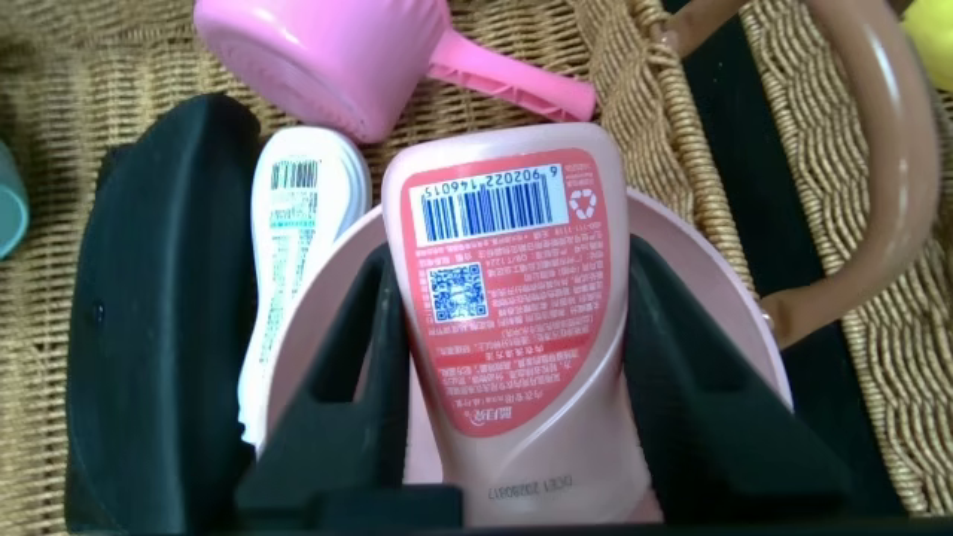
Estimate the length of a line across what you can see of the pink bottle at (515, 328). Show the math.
Physical span ≈ 4.5 cm
Endpoints: (412, 338), (626, 319)
Span in the image = √((626 - 412)² + (338 - 319)²) = 215 px
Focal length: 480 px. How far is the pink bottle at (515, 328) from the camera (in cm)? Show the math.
Depth = focal length × physical span / span in the image = 480 × 4.5 / 215 = 10.0 cm
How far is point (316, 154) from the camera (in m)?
0.195
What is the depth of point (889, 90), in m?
0.105
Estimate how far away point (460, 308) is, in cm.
9.8
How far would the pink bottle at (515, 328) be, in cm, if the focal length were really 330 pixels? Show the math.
Depth = focal length × physical span / span in the image = 330 × 4.5 / 215 = 6.9 cm
